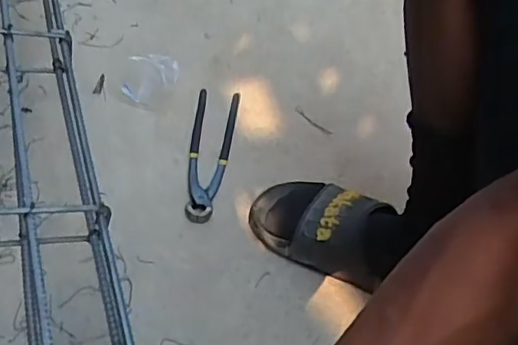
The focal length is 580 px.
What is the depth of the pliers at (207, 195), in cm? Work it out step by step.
Edge pixels: (235, 92), (210, 218)
True size across the view ~ 16.6 cm
Size in the image = sqrt((235 - 210)**2 + (218 - 92)**2) = 128 px
Depth = focal length * true size / size in the image = 580 * 16.6 / 128 = 75.2 cm
